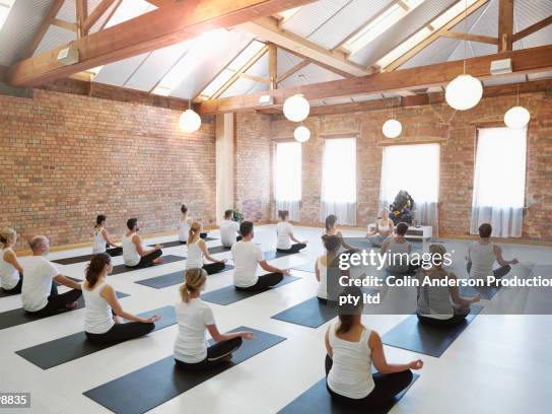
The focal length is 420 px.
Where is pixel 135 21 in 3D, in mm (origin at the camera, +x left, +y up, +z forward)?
(1550, 2042, 4559)

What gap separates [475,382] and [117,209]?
22.8 ft

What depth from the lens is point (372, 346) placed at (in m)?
2.16

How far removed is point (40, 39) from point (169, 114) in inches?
120

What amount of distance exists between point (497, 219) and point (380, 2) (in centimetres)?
470

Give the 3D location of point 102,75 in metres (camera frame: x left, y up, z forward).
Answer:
(3.13, 2.38, 7.47)

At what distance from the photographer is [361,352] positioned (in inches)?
85.0

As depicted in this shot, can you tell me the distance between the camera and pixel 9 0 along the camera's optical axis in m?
5.48

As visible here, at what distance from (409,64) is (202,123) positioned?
4.65 meters

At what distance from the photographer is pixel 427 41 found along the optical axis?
729 cm

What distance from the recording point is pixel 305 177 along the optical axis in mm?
10596

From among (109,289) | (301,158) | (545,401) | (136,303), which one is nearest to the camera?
(545,401)

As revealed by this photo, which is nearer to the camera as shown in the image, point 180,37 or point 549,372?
point 549,372

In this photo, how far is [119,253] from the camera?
6.77 m

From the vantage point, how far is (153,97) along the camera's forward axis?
8.56m

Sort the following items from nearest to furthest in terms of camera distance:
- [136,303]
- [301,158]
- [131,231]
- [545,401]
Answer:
[545,401]
[136,303]
[131,231]
[301,158]

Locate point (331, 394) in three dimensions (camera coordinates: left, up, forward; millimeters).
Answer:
(-318, -1076, 2391)

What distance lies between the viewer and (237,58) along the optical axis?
8.61 m

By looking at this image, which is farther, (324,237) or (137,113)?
(137,113)

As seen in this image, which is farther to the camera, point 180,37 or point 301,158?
point 301,158

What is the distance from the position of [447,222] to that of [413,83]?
3603 millimetres

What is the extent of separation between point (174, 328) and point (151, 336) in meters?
0.24

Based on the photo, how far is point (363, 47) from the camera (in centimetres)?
669
